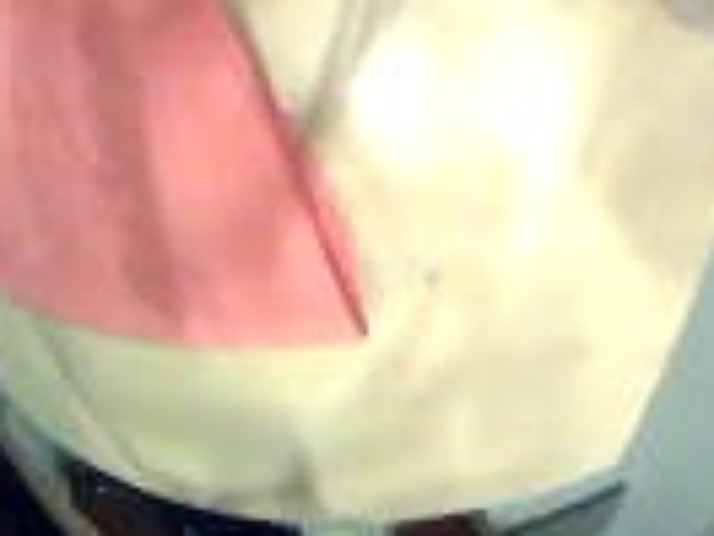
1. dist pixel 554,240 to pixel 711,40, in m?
0.183 m
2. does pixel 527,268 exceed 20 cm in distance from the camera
yep
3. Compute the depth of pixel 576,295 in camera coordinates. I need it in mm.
293 mm
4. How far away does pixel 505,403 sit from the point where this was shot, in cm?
36.1 cm
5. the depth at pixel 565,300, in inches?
11.6 in
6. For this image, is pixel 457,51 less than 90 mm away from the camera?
nope
